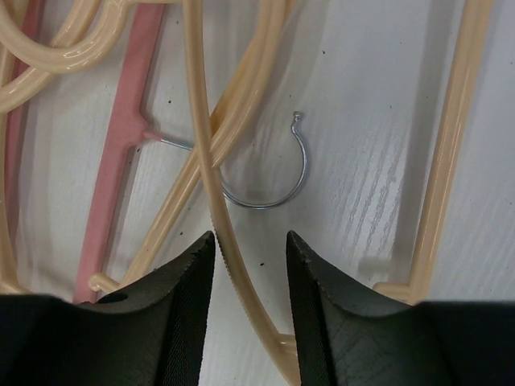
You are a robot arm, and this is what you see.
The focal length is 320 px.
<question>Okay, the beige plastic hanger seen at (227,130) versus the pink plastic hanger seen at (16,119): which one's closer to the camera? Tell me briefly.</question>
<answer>The beige plastic hanger.</answer>
